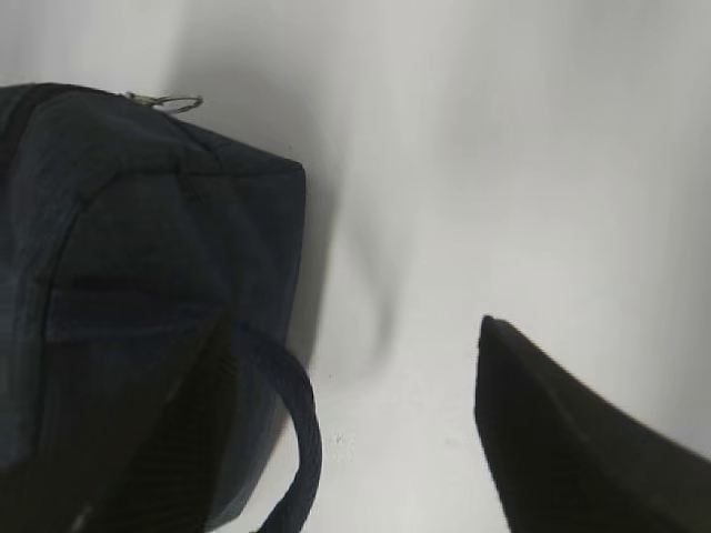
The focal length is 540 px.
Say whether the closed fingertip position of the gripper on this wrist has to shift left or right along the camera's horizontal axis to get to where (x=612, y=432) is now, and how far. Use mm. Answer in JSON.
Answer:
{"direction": "right", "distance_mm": 37}

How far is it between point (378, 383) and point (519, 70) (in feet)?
0.66

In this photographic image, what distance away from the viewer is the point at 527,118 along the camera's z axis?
11.93 inches

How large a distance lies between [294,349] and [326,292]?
42 mm

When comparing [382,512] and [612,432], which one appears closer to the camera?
[612,432]

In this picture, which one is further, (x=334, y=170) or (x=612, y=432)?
(x=334, y=170)

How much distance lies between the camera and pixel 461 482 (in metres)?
0.32

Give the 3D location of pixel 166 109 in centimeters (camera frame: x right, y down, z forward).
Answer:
(-12.7, -9.1, 36.3)

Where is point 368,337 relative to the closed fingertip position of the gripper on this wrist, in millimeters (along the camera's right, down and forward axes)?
(7, 30, 212)

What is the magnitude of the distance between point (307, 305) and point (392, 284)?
0.186ft

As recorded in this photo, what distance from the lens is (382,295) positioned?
0.33 metres

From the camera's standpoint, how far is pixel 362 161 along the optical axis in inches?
12.97

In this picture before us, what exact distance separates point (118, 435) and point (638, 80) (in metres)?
0.30

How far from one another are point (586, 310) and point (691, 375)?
0.196 feet

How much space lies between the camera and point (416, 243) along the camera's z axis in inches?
12.68

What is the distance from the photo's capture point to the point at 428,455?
326 mm

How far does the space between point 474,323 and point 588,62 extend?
0.16 metres

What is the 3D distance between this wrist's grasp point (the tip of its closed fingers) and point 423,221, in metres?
0.21

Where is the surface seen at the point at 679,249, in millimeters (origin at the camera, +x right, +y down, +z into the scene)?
(166, 2, 284)

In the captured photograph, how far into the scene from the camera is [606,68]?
0.974 ft

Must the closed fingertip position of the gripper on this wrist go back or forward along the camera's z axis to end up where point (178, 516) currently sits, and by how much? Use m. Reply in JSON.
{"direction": "back", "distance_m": 0.033}

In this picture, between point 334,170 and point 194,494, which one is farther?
point 334,170

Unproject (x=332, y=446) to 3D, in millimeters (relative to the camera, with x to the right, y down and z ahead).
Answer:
(-16, 125, 342)

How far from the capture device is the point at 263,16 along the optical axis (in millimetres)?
351

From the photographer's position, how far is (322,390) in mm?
342
